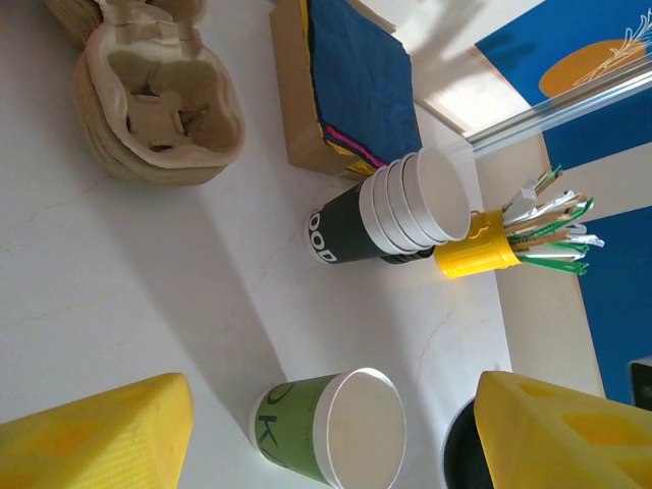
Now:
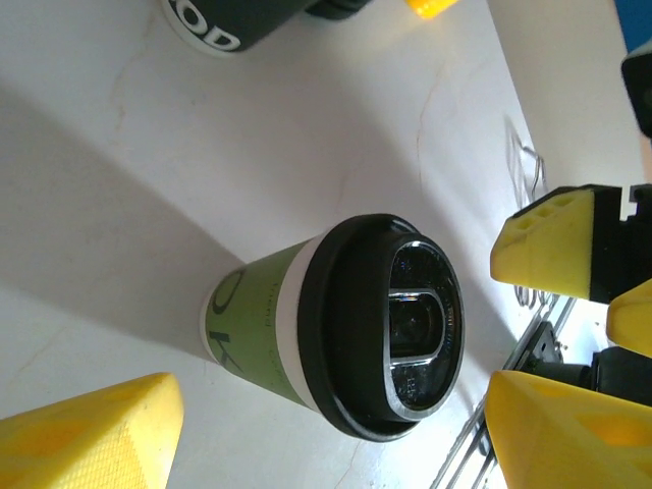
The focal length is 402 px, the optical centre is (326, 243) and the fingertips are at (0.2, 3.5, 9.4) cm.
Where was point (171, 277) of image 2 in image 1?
[248, 372]
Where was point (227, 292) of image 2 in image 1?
[280, 393]
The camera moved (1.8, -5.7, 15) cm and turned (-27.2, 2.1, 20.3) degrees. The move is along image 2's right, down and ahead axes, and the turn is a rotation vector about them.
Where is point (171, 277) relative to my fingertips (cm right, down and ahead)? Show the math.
In image 1: (248, 372)
Lens distortion: small
Without the rotation = (248, 372) rotated by (27.2, -2.1, -20.3) degrees = (251, 201)
Shift in x = 251 - 171 = 80 px
Pixels from centre = 251 - 326 = -75 px
Depth = (focal length · move right - pixels from centre · move ahead) / shift = (402 · 1.8 - (-75) · 15) / 80 = (723.6 - (-1125)) / 80 = 1848.6 / 80 = 23.1 cm
Right of the camera = (x - centre x) · depth / focal length = (171 - 326) · 23.1 / 402 = -8.9 cm
Down from the camera = (y - centre y) · depth / focal length = (277 - 243) · 23.1 / 402 = 2.0 cm
From the fingertips = (right, down, depth) - fingertips = (-8.9, 2.0, 23.1) - (0.2, 3.5, 9.4) = (-9.1, -1.5, 13.7) cm
Between the fingers? no
